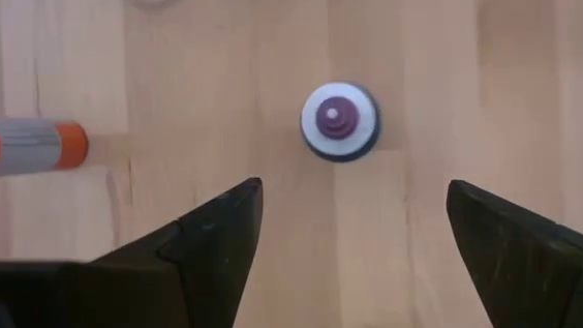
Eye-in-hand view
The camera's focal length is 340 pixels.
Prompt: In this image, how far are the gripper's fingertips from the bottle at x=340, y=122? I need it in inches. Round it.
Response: 1 inch

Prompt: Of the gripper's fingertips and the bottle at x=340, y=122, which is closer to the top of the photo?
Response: the bottle at x=340, y=122

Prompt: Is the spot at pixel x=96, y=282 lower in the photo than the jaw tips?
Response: yes

